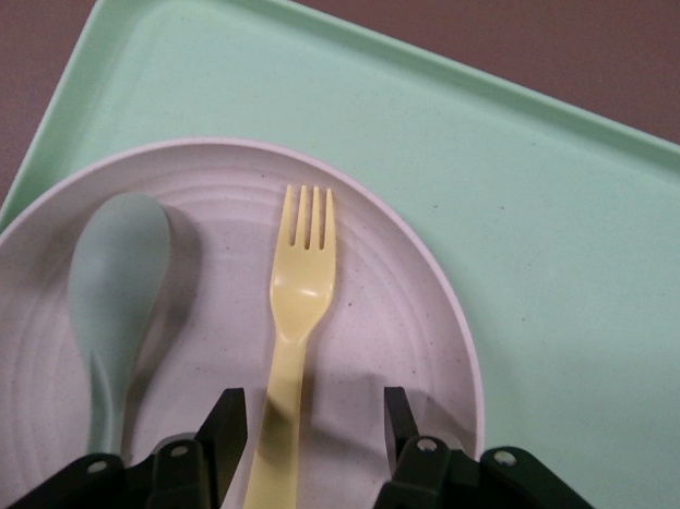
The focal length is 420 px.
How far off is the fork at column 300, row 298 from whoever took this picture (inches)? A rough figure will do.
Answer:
6
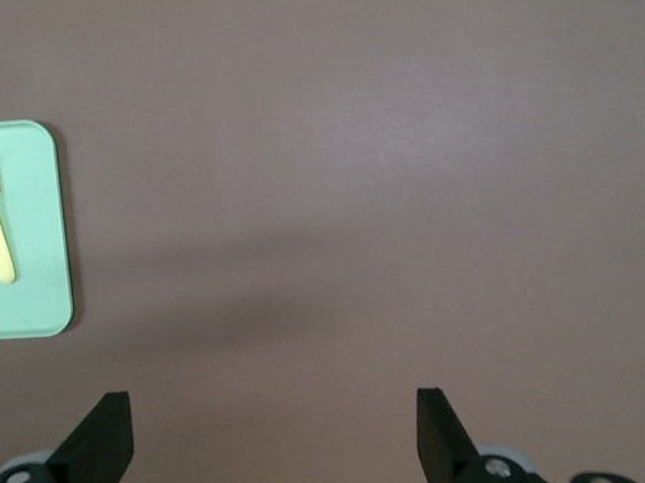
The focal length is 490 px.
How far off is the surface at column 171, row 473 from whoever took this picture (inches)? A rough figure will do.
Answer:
25
